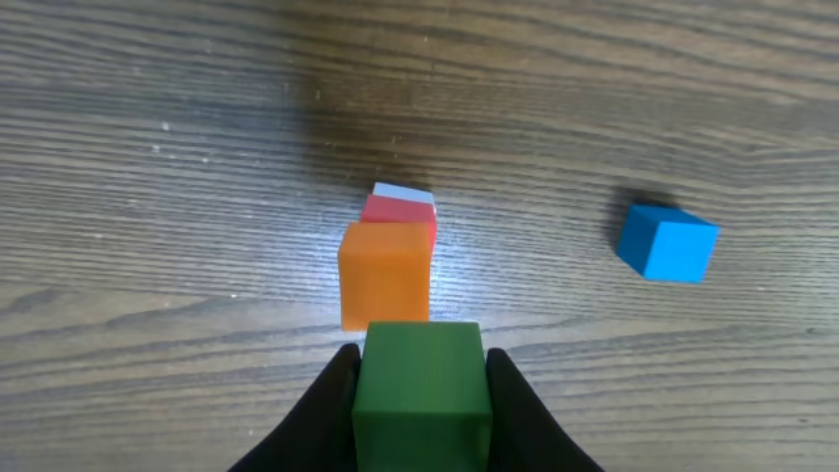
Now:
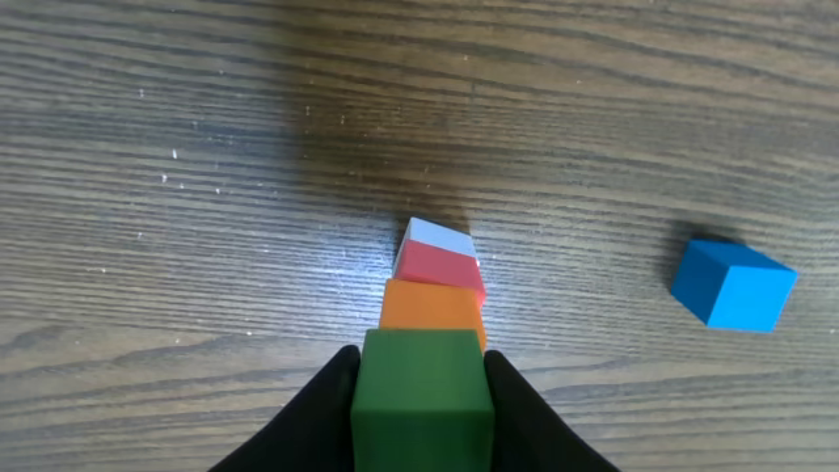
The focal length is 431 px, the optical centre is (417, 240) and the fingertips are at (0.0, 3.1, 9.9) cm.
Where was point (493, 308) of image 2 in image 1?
[457, 270]
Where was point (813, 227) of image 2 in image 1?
[737, 192]
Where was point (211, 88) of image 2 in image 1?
[199, 66]
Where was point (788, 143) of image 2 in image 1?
[711, 117]
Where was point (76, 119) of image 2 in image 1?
[76, 94]
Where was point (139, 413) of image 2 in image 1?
[130, 375]
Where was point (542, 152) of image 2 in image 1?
[495, 124]
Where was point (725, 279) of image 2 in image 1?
[656, 236]
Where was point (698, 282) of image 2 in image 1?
[638, 241]
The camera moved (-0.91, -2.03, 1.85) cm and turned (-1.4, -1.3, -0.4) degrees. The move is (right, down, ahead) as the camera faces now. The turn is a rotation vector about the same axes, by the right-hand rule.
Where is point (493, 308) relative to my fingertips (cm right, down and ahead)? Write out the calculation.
Same point in image 1: (457, 270)
Lens distortion: small
Corrected for the turn = (457, 270) rotated by (1.4, 1.3, 0.4) degrees = (467, 260)
Shift in y = 260 - 308 = -48 px
Pixels from centre = 260 - 240 = 20 px
Depth = (focal length · move down - pixels from centre · move ahead) / shift = (431 · (-2.03) - 20 · 1.85) / (-48) = (-874.93 - 37) / (-48) = -911.93 / (-48) = 19.0 cm
Right of the camera = (x - centre x) · depth / focal length = (493 - 417) · 19.0 / 431 = 3.4 cm
Down from the camera = (y - centre y) · depth / focal length = (308 - 240) · 19.0 / 431 = 3.0 cm
Offset = (right, down, depth) - fingertips = (3.4, 3.0, 19.0) - (0.0, 3.1, 9.9) = (3.4, -0.1, 9.1) cm
Between the fingers? no
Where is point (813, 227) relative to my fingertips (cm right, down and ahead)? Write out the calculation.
Same point in image 1: (737, 192)
Lens distortion: small
Corrected for the turn = (737, 192) rotated by (1.4, 1.3, 0.4) degrees = (754, 183)
Shift in x = 754 - 813 = -59 px
Pixels from centre = 754 - 417 = 337 px
Depth = (focal length · move right - pixels from centre · move ahead) / shift = (431 · (-0.91) - 337 · 1.85) / (-59) = (-392.21 - 623.45) / (-59) = -1015.66 / (-59) = 17.2 cm
Right of the camera ≈ 16.0 cm
Down from the camera ≈ -0.5 cm
Offset = (right, down, depth) - fingertips = (16.0, -0.5, 17.2) - (0.0, 3.1, 9.9) = (16.0, -3.6, 7.3) cm
Between the fingers? no
